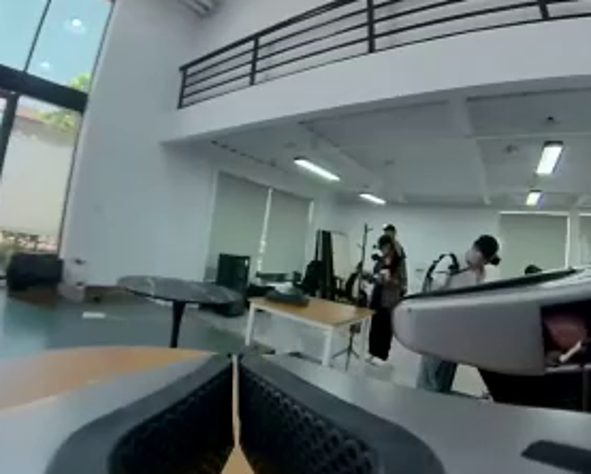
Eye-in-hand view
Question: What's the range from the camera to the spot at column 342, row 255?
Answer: 7.07 m.

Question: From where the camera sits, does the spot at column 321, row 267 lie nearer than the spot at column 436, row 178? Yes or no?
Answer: No.

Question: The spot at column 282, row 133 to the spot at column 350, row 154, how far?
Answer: 1.10 m.

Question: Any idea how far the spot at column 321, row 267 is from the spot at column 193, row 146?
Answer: 3.73 m.

